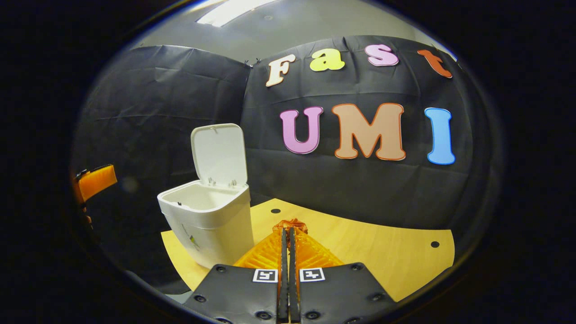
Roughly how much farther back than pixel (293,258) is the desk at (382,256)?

25.5 centimetres

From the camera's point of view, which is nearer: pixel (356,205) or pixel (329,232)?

Pixel (329,232)

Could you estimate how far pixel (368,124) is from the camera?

58.5 centimetres

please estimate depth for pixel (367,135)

60.0 centimetres

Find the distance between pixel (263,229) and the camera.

58.9 centimetres

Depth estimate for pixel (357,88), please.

57.6 centimetres

